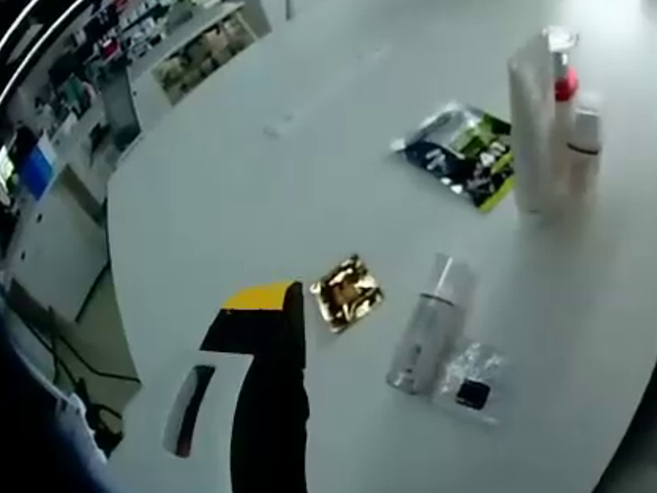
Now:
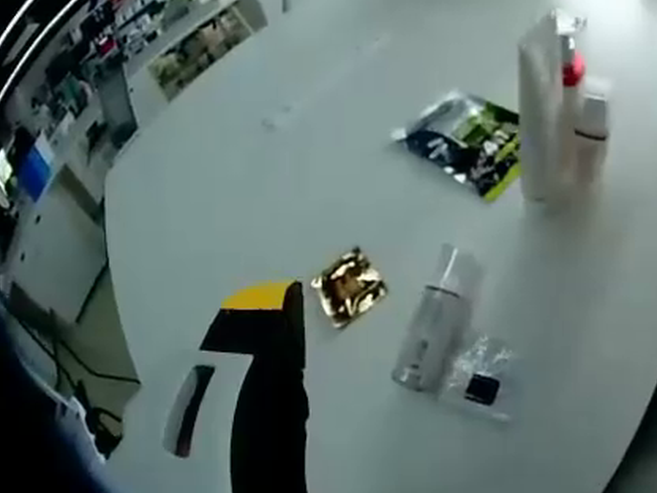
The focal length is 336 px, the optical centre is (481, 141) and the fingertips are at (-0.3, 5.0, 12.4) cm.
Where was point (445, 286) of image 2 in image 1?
[439, 294]
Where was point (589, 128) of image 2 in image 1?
[582, 143]
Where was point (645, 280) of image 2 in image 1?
[636, 290]
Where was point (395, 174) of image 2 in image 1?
[394, 184]
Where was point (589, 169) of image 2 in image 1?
[583, 181]
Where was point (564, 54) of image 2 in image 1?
[557, 70]
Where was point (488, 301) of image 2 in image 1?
[482, 309]
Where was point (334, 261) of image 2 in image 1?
[332, 268]
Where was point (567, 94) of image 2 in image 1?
[560, 109]
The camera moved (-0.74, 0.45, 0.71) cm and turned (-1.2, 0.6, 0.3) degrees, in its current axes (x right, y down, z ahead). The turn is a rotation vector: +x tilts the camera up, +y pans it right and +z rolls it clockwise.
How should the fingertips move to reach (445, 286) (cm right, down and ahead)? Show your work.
Same point in image 1: (439, 294)
Lens distortion: small
Without the rotation = (439, 294) rotated by (1.2, -0.6, -0.3) degrees = (437, 286)
Shift in x = 437 − 445 = -8 px, too small to triangulate
Estimated depth ≈ 23.9 cm
Right of the camera ≈ -2.8 cm
Down from the camera ≈ 11.2 cm
Offset = (right, down, depth) − fingertips = (-2.8, 11.2, 23.9) − (-0.3, 5.0, 12.4) = (-2.5, 6.2, 11.5) cm
Is that point where the fingertips would close? no
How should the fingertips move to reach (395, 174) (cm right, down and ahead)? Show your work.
Same point in image 1: (394, 184)
Lens distortion: small
Without the rotation = (394, 184) rotated by (1.2, -0.6, -0.3) degrees = (391, 177)
Shift in x = 391 − 395 = -4 px, too small to triangulate
Estimated depth ≈ 36.2 cm
Right of the camera ≈ -9.6 cm
Down from the camera ≈ 3.7 cm
Offset = (right, down, depth) − fingertips = (-9.6, 3.7, 36.2) − (-0.3, 5.0, 12.4) = (-9.3, -1.3, 23.8) cm
Is that point where the fingertips would close? no
